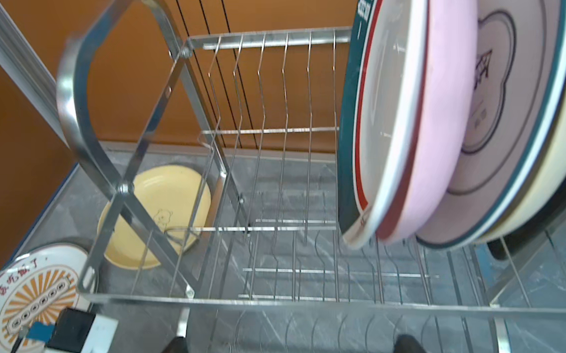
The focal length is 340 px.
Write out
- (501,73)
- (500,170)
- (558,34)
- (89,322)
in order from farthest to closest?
(89,322)
(501,73)
(500,170)
(558,34)

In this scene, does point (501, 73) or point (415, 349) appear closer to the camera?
point (415, 349)

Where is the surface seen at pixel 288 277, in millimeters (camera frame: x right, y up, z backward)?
(10, -146, -532)

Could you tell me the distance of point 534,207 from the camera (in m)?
0.150

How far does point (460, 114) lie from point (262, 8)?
431 millimetres

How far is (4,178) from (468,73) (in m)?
0.775

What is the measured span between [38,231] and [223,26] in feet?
1.625

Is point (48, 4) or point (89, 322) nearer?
point (89, 322)

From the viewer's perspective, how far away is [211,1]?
1.654 ft

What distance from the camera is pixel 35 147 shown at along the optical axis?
69.2 cm

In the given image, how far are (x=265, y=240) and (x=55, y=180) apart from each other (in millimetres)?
495

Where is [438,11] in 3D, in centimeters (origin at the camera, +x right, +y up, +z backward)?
(6.0, 6.0, -12.6)

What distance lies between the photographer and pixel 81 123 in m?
0.205

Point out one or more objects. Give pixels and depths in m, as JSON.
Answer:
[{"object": "sunburst plate", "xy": [31, 306], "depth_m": 0.554}]

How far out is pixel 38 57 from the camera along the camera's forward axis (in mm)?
649

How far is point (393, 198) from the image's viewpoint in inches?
6.28

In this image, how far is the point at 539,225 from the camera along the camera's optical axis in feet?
0.605

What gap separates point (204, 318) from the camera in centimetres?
51.3
